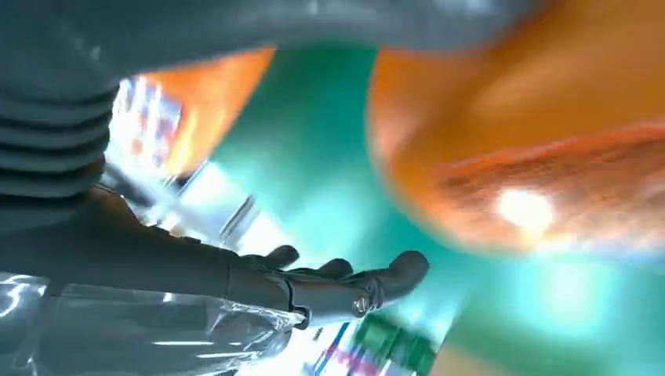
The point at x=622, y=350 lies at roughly 232 millimeters from the camera.
